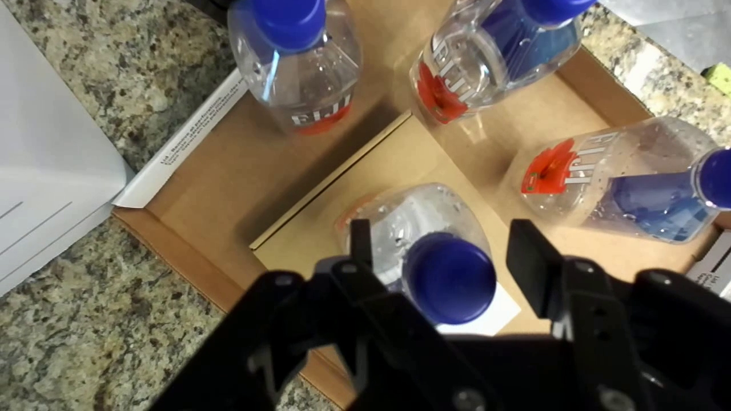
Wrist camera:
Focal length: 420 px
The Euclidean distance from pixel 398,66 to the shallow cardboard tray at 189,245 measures 226 millimeters.
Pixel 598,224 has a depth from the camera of 272 millimeters.
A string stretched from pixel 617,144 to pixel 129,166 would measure 346 millimeters.
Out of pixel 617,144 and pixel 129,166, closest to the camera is pixel 617,144.
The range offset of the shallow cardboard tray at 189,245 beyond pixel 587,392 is 264 millimeters.
